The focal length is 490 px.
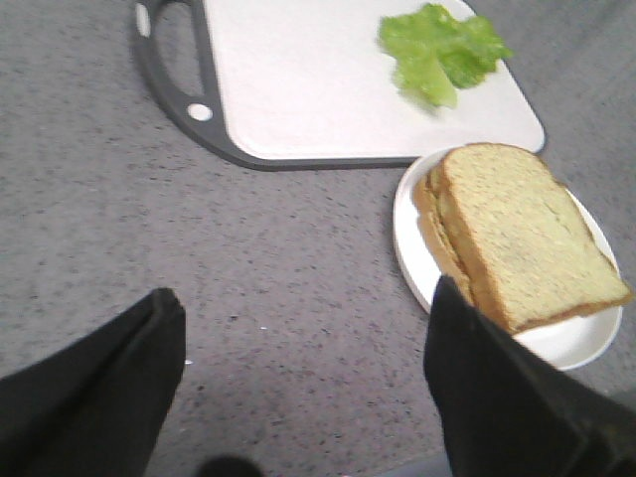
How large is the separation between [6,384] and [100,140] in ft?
0.909

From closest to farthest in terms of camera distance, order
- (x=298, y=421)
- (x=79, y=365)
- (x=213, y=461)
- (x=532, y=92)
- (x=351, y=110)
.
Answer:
(x=79, y=365) → (x=213, y=461) → (x=298, y=421) → (x=351, y=110) → (x=532, y=92)

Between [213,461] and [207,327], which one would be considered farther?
[207,327]

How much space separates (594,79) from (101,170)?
1.741 ft

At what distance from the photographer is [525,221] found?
34.5cm

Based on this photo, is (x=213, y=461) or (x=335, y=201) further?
(x=335, y=201)

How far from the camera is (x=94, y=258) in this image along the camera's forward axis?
278mm

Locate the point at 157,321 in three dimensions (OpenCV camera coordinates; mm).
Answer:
(-32, 21, 98)

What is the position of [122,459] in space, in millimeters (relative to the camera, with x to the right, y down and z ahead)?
(-35, 43, 87)

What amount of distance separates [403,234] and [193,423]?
0.187 m

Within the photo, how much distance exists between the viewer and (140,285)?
278 mm

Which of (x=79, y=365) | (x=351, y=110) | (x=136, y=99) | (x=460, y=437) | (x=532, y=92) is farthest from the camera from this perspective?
(x=532, y=92)

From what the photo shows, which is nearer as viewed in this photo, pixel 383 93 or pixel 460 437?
pixel 460 437

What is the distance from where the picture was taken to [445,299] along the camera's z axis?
4.46 inches

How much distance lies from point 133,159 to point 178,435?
0.173m

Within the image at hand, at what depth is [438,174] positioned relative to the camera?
1.145ft

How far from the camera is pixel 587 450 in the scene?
0.209 ft

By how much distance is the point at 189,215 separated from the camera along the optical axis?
31.1 centimetres

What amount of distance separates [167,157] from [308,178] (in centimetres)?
9.9

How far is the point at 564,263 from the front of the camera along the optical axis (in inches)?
13.27

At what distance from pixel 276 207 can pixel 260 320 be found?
0.271 feet

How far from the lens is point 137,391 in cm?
9.0

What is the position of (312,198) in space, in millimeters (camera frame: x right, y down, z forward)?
(-5, -13, 348)
